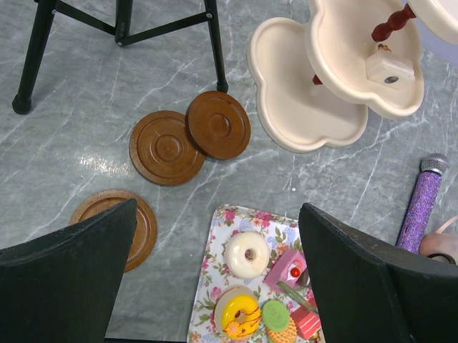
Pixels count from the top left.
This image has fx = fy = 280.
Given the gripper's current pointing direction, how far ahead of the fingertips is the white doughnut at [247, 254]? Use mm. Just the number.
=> 95
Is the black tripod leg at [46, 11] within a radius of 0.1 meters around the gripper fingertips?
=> No
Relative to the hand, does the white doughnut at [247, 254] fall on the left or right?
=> right
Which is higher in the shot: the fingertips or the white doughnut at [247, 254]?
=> The fingertips
